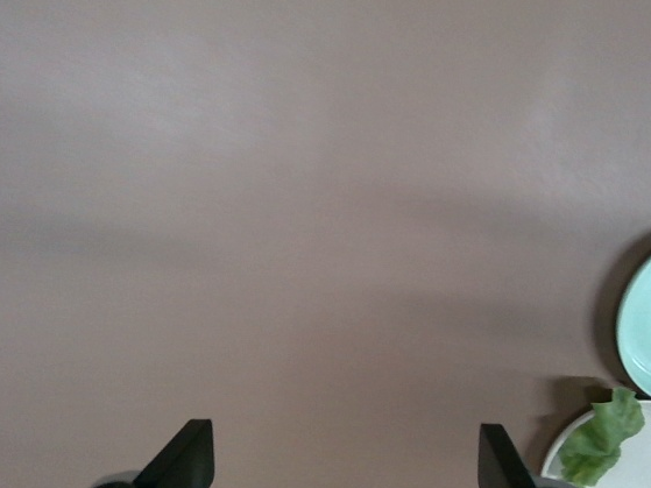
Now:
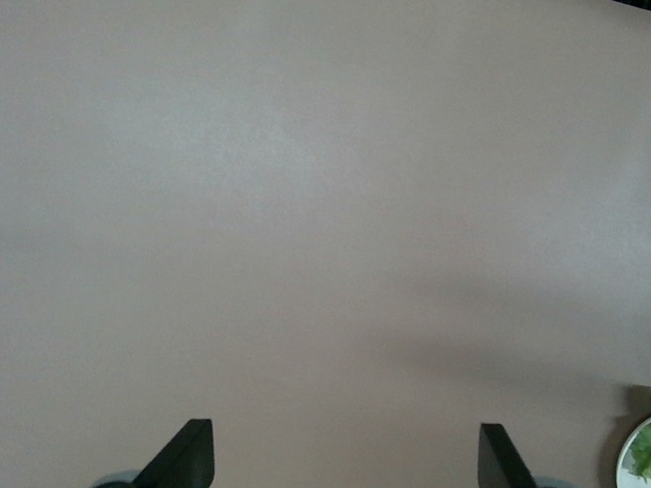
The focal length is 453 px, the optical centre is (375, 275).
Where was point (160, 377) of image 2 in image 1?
out of view
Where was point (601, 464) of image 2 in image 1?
hidden
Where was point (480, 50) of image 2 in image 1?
out of view
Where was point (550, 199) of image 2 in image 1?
[439, 135]
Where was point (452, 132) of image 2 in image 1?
[288, 39]
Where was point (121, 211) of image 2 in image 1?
out of view
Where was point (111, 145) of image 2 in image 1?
out of view
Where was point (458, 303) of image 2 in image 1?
[321, 288]
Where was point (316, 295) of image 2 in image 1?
[121, 290]
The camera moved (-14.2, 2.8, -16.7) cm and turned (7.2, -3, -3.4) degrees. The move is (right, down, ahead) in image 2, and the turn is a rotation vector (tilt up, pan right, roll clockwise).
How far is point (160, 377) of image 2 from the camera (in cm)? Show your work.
In image 1: out of view, so can't triangulate
Estimated depth ≈ 61.6 cm
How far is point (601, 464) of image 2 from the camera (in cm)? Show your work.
In image 1: hidden, so can't triangulate
Estimated depth ≈ 63.6 cm
